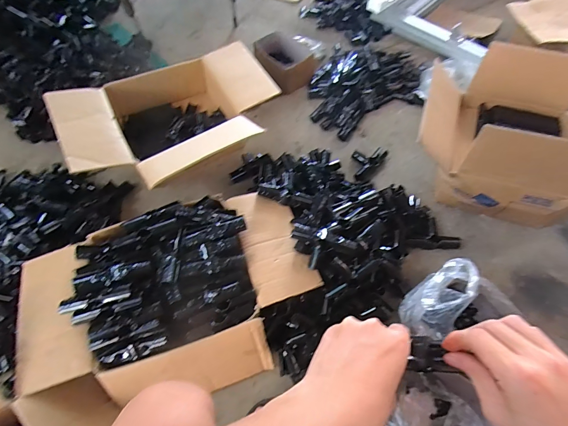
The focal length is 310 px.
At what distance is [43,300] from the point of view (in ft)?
1.994

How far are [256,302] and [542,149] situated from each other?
2.315 feet

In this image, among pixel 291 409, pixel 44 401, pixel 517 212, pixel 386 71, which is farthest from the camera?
pixel 386 71

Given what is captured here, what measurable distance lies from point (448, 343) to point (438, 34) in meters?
1.084

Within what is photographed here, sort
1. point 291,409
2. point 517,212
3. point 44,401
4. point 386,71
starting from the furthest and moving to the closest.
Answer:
point 386,71, point 517,212, point 44,401, point 291,409

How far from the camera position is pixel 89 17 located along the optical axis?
1209 millimetres

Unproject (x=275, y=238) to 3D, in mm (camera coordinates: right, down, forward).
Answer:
(-18, 55, 688)

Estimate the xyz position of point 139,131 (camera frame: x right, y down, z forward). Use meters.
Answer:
(-0.441, -0.247, 0.954)

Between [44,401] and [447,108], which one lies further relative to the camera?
[447,108]

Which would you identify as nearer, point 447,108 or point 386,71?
point 447,108

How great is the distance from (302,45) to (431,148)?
2.429 feet

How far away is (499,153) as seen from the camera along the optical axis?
0.726 m

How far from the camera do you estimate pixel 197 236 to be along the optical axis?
650 millimetres

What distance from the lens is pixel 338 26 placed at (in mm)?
1285

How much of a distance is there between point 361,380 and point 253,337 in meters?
0.400

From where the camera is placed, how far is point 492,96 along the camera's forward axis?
0.921 meters

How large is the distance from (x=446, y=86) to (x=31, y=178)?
1168mm

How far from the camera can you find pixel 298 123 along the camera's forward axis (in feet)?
3.412

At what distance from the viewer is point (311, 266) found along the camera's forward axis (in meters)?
0.646

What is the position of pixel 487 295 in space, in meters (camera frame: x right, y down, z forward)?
(0.435, 0.175, 0.670)

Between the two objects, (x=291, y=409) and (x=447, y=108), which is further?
(x=447, y=108)

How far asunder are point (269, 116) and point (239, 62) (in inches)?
7.35

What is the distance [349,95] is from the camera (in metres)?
1.033
